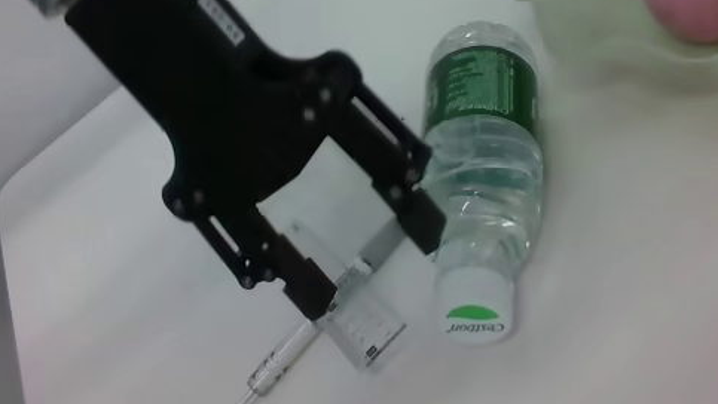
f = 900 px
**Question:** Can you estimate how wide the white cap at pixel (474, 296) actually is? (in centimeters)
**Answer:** Something like 3.0 centimeters.

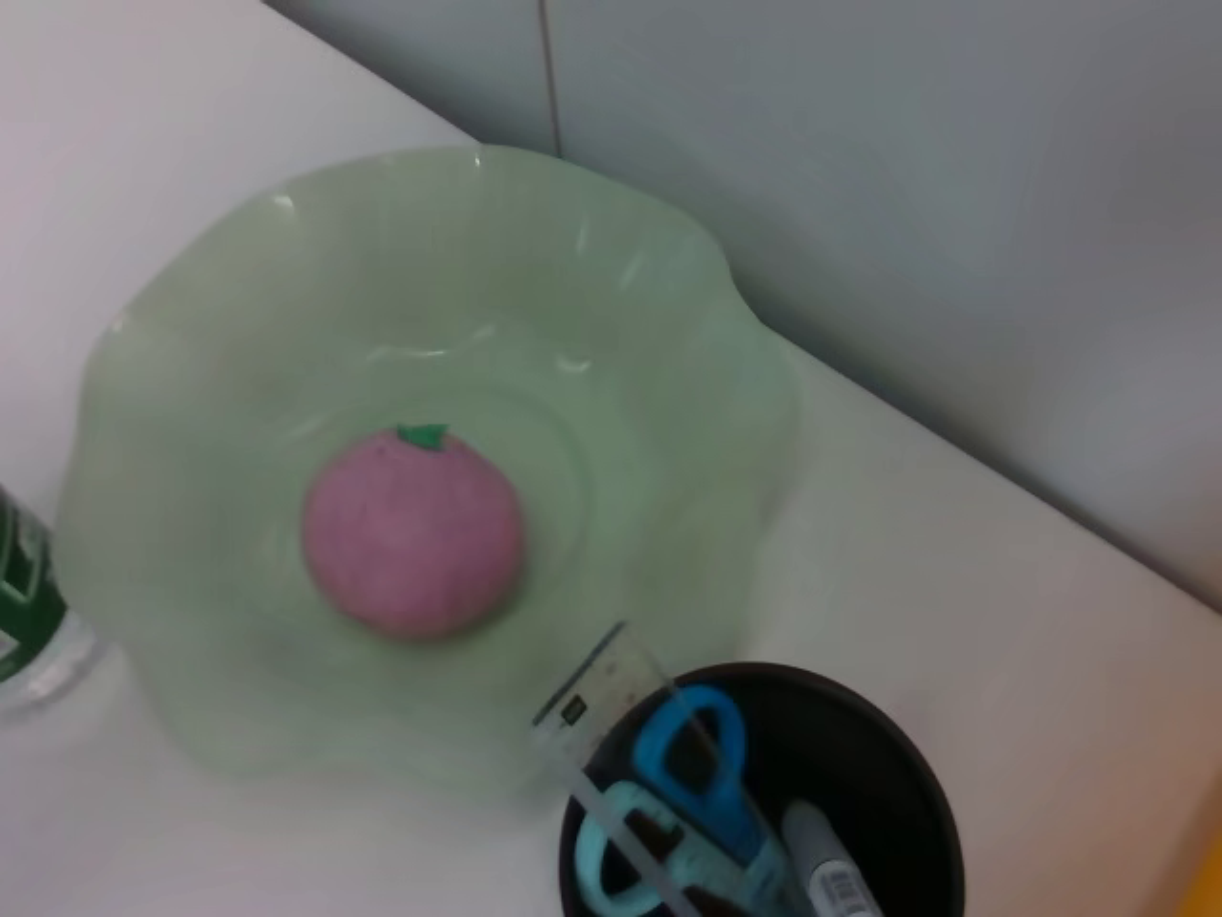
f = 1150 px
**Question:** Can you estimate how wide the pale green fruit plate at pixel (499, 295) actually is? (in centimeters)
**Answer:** Something like 20.8 centimeters.

